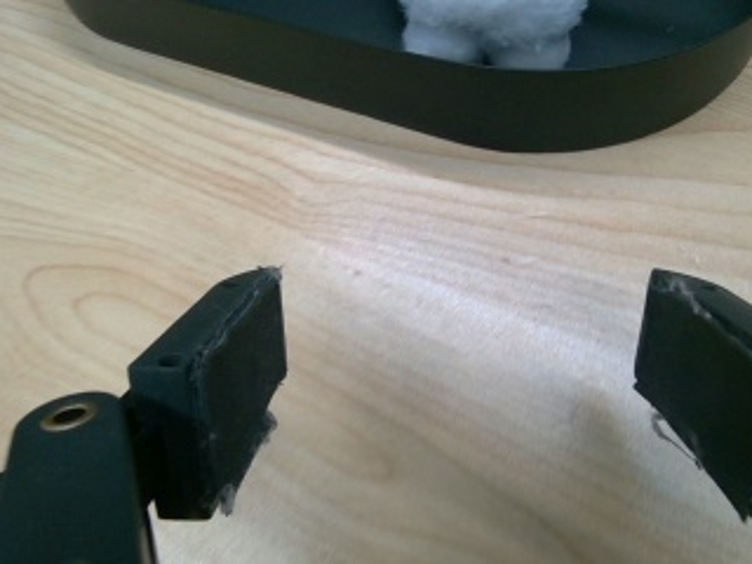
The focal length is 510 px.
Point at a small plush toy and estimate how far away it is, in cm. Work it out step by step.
Position in the image: (508, 31)
Edge pixels: (405, 34), (567, 34)
Span in pixels = 567 - 405 = 162 px
Actual span: about 4.9 cm
Depth = focal length * actual span / span in pixels = 510 * 4.9 / 162 = 15.4 cm
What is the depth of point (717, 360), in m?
0.075
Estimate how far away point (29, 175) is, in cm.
17.3
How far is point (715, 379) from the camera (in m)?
0.075
